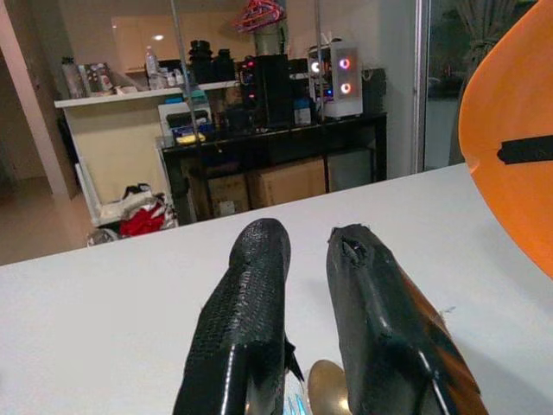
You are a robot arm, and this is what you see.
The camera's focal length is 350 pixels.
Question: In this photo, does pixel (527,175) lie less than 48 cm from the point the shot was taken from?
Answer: Yes

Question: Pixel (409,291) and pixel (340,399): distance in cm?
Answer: Around 21.4 cm

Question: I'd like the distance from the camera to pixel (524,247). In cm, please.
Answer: Around 24.7 cm

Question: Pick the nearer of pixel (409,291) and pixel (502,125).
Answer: Pixel (409,291)

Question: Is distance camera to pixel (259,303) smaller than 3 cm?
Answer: No

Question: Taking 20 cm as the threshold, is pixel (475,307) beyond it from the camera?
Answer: Yes

